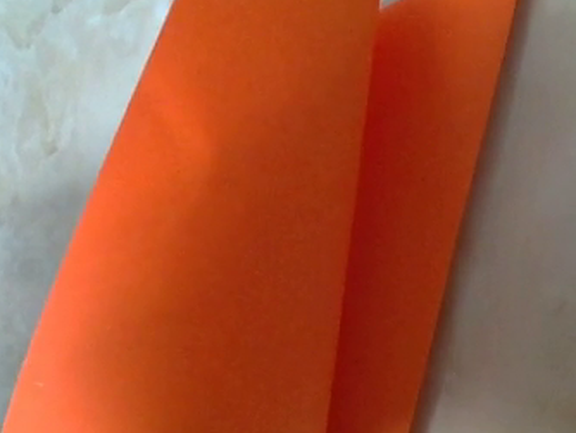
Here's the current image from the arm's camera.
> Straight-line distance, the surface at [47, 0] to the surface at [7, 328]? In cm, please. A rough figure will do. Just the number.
12
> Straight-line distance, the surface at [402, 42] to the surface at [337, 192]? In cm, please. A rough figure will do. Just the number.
3
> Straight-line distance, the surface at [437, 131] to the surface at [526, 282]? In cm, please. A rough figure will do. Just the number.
3
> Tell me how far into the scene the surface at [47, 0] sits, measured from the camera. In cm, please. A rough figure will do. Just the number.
23
